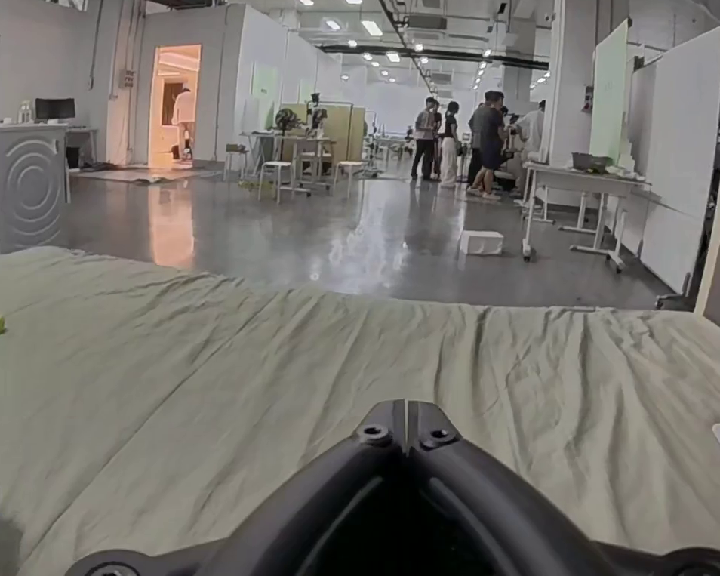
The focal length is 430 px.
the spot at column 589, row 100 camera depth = 4.87 m
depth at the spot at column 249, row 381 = 0.63 m
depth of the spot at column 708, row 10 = 0.72 m
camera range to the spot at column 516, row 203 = 5.70 m
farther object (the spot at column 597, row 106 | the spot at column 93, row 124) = the spot at column 93, row 124
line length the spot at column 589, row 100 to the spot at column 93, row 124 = 8.13 m
